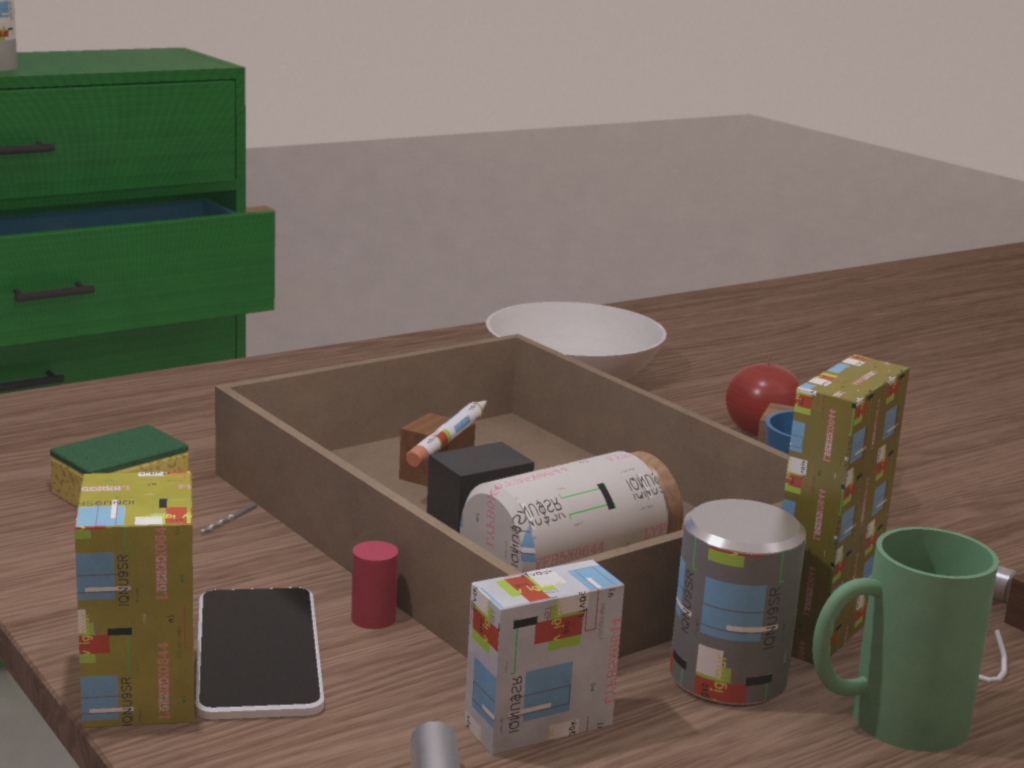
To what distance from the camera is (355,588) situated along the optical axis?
102.8cm

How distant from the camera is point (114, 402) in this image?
1403 millimetres

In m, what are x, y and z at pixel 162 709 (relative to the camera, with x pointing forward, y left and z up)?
(0.906, 0.201, -0.188)

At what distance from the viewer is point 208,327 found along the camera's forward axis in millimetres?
2339

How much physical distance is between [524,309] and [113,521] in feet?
2.502

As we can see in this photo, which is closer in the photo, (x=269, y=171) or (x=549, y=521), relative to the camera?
(x=549, y=521)

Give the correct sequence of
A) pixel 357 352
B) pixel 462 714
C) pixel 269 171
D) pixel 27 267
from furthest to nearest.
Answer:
1. pixel 269 171
2. pixel 27 267
3. pixel 357 352
4. pixel 462 714

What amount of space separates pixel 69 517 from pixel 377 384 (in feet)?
0.929

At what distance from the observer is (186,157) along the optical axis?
2237 mm

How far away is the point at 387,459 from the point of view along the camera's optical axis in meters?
1.304

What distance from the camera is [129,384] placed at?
4.756 ft

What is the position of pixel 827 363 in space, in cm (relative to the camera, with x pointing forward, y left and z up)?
(162.5, -32.6, 2.1)

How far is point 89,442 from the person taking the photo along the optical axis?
121.3cm

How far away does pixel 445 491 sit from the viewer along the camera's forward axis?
116.1 centimetres

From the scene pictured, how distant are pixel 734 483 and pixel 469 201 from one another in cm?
413.5

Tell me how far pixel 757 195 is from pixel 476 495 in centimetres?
470.3

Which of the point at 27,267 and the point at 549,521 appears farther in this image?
the point at 27,267

